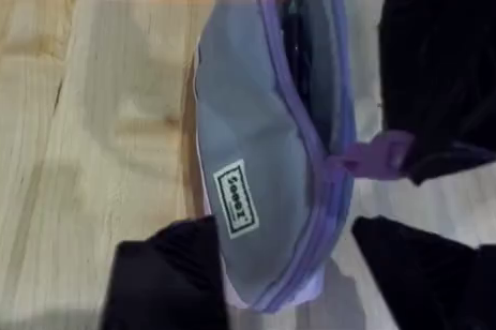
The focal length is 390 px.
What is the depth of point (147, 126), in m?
0.286
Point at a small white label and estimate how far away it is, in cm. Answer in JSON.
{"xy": [229, 177], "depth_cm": 21.9}
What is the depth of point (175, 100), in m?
0.298
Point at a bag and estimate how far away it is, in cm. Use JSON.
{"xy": [272, 130], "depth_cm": 19.8}
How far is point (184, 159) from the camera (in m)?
0.281
